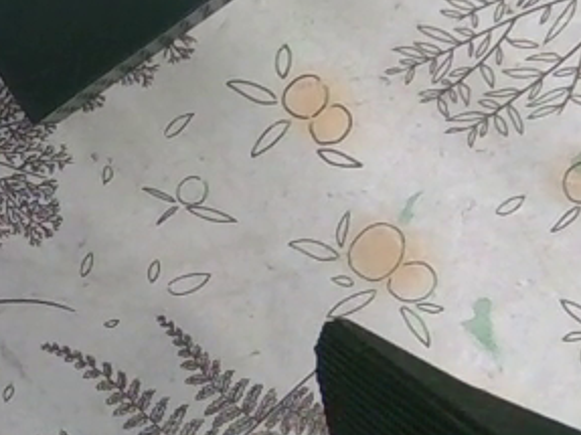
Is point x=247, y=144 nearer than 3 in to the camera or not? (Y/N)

N

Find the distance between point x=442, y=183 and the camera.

approximately 197 mm

